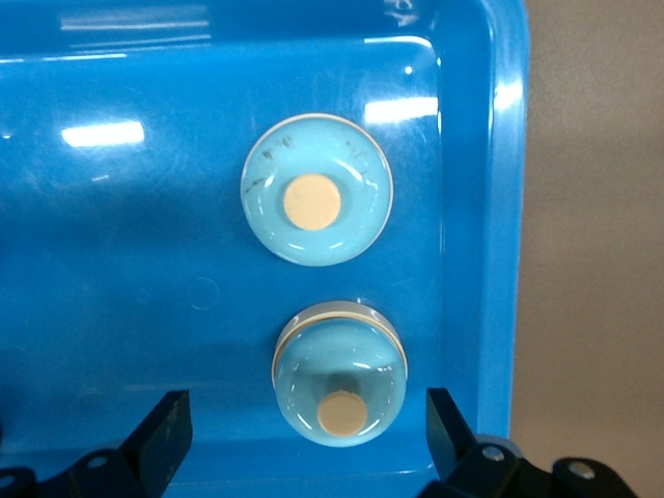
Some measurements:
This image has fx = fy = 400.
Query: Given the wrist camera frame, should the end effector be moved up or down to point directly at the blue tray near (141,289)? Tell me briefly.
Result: I'd say up.
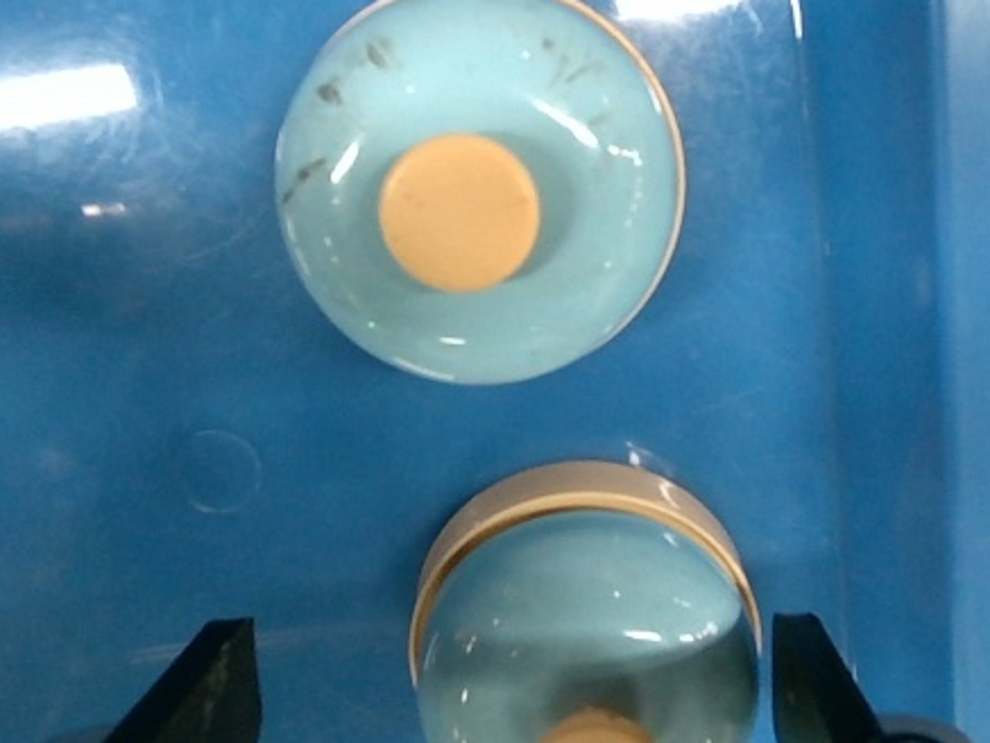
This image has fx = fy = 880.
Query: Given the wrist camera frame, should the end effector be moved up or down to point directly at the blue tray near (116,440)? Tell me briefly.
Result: I'd say up.
